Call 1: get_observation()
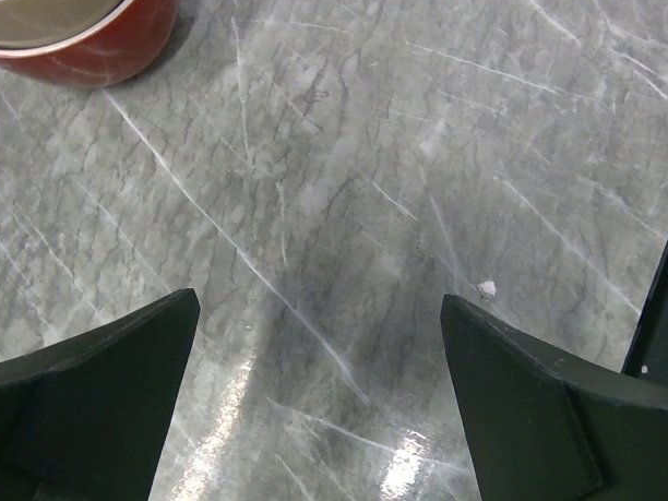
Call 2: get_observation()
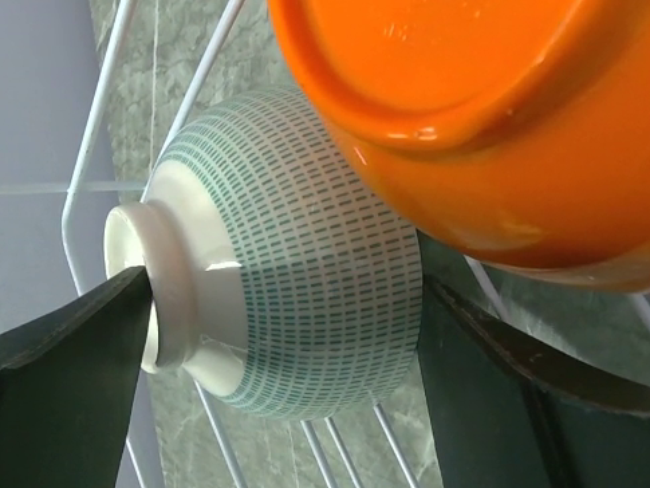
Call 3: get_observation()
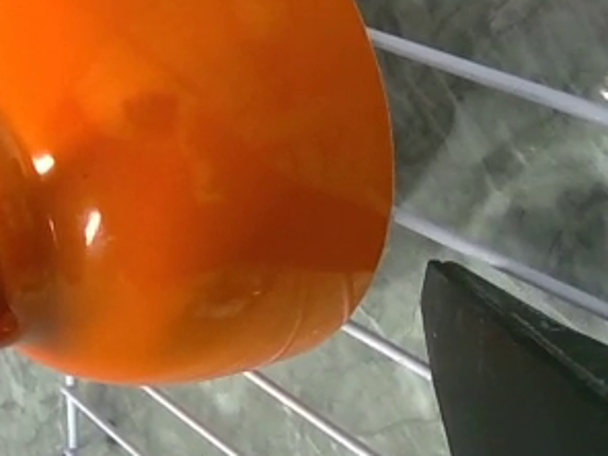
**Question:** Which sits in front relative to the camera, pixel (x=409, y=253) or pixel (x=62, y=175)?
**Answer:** Looks like pixel (x=62, y=175).

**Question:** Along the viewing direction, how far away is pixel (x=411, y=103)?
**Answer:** Pixel (x=411, y=103) sits about 16.2 cm away.

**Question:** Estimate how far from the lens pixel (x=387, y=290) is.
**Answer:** About 18.6 cm from the camera.

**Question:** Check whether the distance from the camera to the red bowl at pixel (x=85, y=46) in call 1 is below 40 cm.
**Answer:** yes

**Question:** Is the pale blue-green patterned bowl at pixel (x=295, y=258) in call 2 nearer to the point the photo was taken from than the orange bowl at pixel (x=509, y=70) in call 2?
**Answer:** no

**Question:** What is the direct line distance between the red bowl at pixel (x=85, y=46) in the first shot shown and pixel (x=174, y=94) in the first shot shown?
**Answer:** 5.9 cm

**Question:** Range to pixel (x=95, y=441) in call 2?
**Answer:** Somewhere near 10.8 cm.

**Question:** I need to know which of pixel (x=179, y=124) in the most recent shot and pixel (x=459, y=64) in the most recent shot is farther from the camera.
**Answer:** I'd go with pixel (x=459, y=64) in the most recent shot.

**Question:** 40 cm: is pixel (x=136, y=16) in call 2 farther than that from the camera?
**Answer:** no

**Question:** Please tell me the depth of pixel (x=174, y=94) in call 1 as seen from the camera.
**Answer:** That's 23.9 cm.

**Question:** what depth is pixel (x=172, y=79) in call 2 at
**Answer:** Close to 27.5 cm.

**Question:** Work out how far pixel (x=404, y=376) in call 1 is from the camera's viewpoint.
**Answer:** The depth is 20.6 cm.

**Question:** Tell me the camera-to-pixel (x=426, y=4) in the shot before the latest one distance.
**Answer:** Around 5.9 cm.

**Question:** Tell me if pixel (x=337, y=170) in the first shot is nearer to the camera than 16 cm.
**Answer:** no

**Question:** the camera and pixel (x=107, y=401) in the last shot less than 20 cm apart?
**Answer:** no

